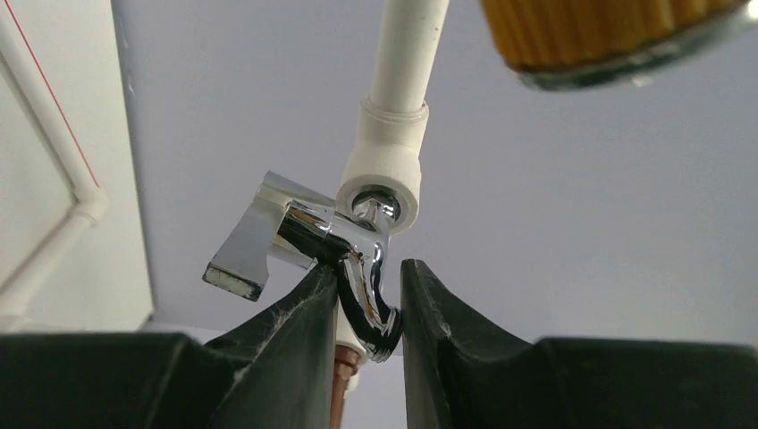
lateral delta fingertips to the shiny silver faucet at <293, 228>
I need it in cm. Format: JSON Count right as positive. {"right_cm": -2.6}
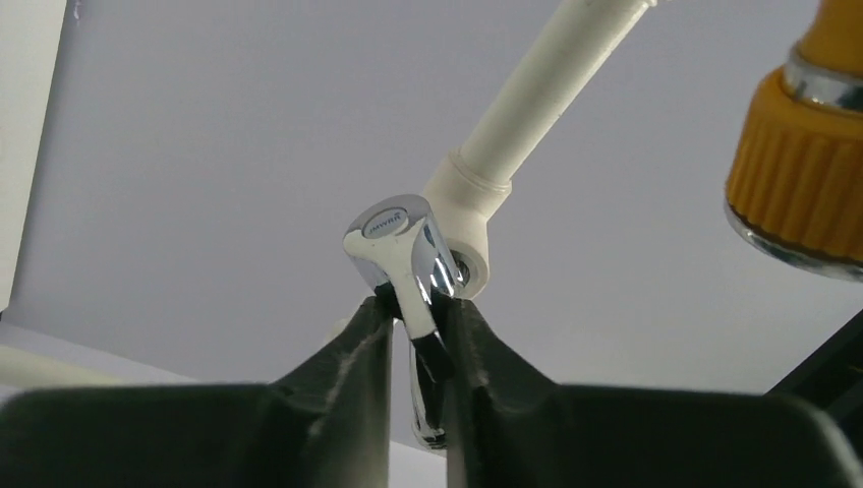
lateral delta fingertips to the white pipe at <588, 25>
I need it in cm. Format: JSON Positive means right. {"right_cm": 5.5}
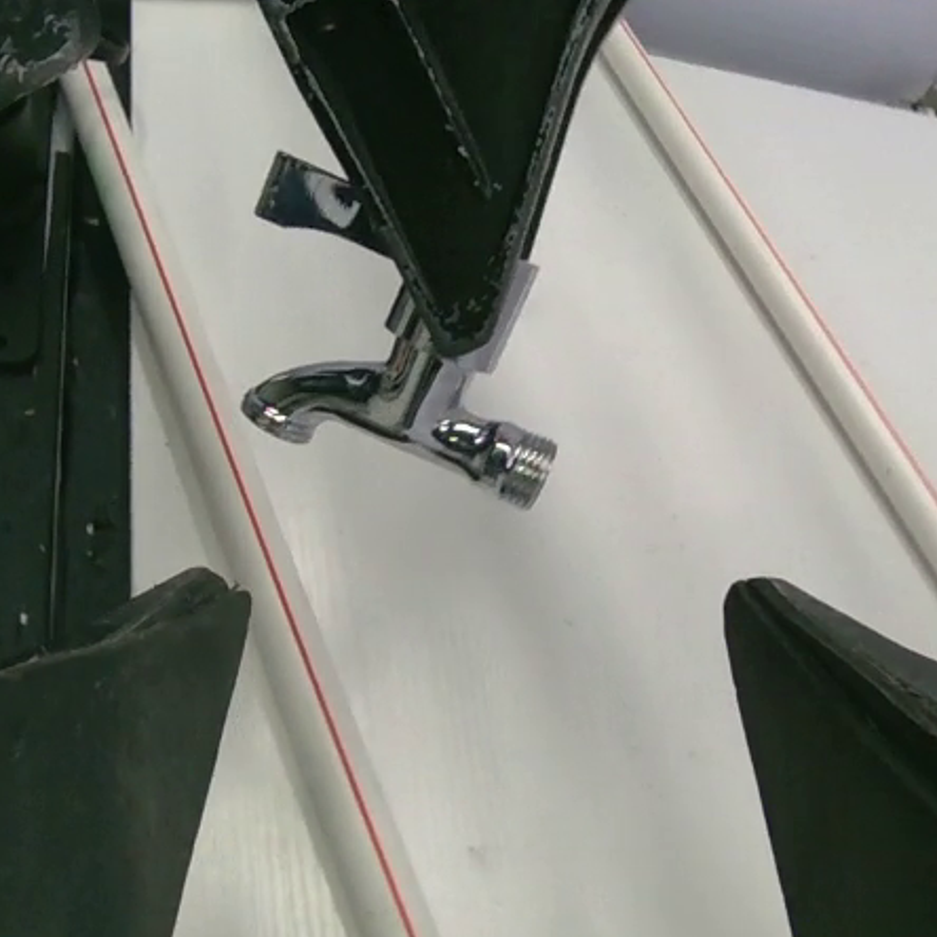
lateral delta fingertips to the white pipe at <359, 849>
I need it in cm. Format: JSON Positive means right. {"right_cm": -5.1}
